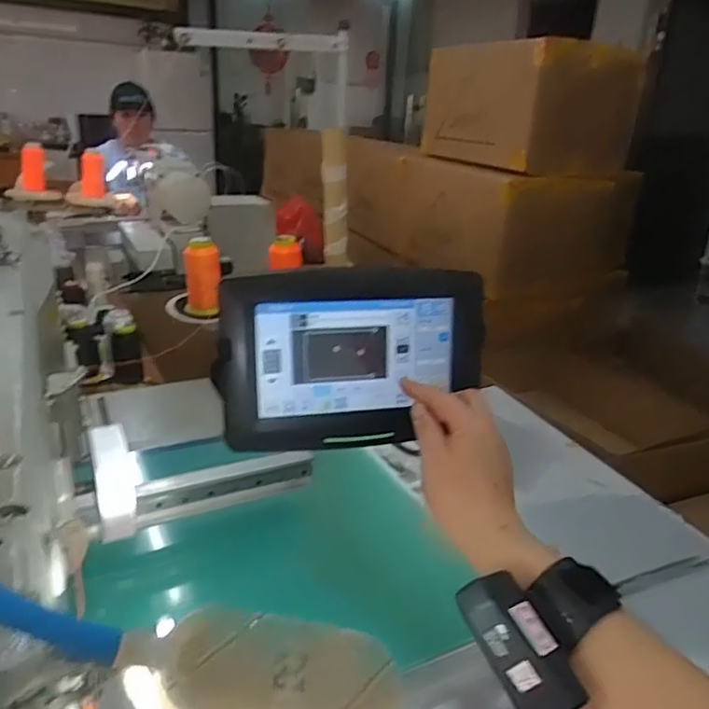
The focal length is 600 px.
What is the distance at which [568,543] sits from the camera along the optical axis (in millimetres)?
1216

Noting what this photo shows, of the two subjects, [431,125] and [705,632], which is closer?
[705,632]

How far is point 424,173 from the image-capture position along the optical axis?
7.362 ft

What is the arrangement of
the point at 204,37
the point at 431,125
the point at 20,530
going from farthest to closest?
the point at 431,125 → the point at 204,37 → the point at 20,530

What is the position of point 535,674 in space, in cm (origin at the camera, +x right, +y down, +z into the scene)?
(8.5, 15.0, 28.4)

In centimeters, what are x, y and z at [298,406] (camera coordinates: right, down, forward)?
(-4.2, 4.0, 46.2)

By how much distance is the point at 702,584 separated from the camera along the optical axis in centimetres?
78.5

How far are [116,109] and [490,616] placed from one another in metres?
2.739

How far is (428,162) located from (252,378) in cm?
192.4

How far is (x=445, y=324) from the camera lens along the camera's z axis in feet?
1.581

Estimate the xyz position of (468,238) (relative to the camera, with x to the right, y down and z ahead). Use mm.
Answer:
(384, -391, 2033)

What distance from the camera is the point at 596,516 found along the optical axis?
1167 mm

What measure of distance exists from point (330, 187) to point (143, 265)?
799 millimetres

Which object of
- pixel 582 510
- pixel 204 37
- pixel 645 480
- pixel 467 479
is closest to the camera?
pixel 467 479

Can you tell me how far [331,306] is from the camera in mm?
453

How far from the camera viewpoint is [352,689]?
0.187 m

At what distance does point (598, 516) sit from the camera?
1165 mm

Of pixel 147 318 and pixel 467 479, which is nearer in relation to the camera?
pixel 467 479

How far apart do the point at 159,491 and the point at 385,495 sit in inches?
9.08

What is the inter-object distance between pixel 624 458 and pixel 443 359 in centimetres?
133.6

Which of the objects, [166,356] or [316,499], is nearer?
[316,499]

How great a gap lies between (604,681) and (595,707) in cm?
1.3

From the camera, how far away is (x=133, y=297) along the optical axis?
165.9 cm
